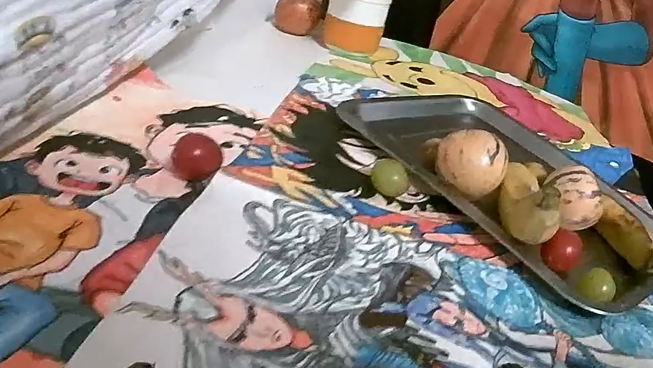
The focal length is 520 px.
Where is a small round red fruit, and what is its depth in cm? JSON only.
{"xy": [198, 157], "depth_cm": 30.9}
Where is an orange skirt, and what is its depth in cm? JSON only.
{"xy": [652, 109], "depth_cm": 85.7}
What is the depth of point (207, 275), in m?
0.248
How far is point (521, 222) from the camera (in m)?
0.313
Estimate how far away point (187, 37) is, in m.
0.510
